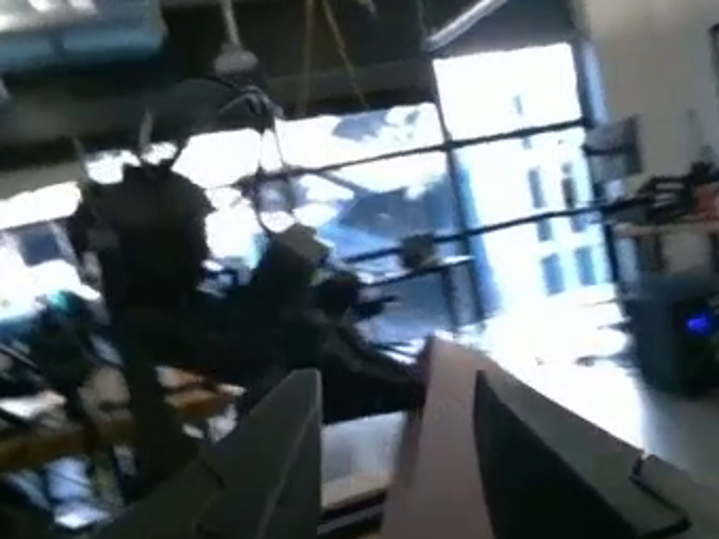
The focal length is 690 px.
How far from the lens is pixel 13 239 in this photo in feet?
13.270

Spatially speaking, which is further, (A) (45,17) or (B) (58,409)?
(A) (45,17)

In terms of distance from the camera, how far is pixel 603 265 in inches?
197.85

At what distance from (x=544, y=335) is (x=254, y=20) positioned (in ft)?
9.780

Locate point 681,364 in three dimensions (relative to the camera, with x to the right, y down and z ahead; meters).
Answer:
(1.584, 0.468, 3.398)

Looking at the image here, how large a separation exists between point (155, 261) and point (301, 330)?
3.83 inches

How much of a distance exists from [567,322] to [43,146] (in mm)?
3731

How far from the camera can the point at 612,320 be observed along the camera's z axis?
477.2 centimetres

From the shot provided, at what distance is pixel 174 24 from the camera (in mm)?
4551

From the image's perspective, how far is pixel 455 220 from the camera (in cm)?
505.3

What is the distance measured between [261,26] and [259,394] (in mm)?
4776

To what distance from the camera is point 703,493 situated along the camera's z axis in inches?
2.72

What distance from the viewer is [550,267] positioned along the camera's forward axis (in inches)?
201.59

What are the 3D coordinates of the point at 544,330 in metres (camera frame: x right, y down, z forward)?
(1.317, 0.437, 4.941)

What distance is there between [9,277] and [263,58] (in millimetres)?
2193

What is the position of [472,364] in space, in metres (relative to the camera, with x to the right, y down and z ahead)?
(0.055, 0.046, 0.335)

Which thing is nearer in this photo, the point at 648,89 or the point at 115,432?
the point at 115,432

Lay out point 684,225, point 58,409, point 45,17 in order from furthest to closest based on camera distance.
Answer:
1. point 45,17
2. point 684,225
3. point 58,409

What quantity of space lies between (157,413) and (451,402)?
0.473 metres

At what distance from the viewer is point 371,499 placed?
82.6 cm

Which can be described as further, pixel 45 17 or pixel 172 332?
pixel 45 17

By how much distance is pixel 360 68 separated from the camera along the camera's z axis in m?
4.916

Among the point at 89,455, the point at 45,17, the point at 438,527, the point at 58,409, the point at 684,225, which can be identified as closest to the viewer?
the point at 438,527
